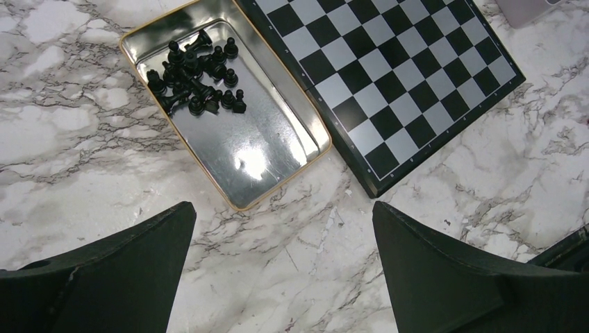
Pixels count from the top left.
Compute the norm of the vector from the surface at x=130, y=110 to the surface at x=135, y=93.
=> It comes to 0.019 meters.
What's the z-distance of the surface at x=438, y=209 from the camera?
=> It's 0.365 meters away.
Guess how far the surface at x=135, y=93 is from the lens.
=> Estimated at 0.306 meters.
